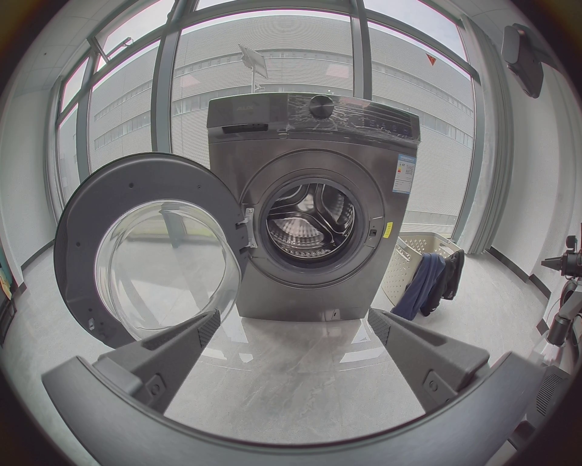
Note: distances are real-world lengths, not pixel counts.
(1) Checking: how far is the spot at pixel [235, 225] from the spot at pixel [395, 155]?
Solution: 46.8 centimetres.
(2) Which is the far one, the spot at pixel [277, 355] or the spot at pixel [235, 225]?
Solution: The spot at pixel [277, 355].
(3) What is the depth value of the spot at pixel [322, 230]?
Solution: 55.0 centimetres.
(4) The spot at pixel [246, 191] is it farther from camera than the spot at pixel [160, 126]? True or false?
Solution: False.
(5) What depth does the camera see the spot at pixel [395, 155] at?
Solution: 35.0 centimetres.
